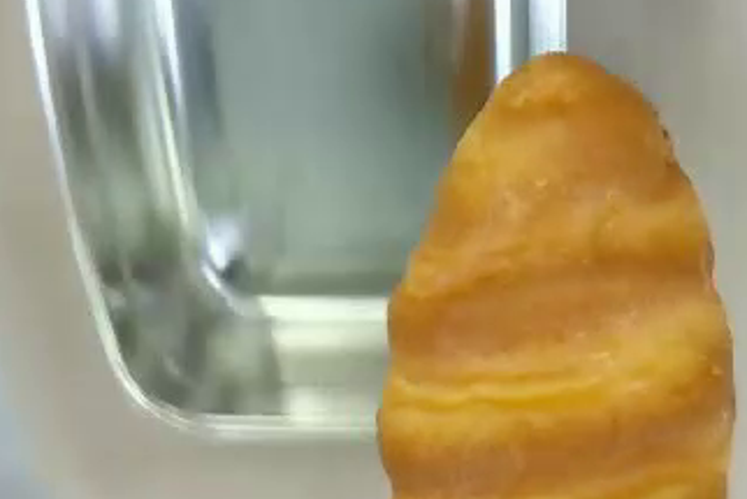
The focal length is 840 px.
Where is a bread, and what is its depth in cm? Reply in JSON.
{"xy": [557, 409], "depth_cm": 10.4}
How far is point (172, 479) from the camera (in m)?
0.320
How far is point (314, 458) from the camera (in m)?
0.313
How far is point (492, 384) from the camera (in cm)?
10.6
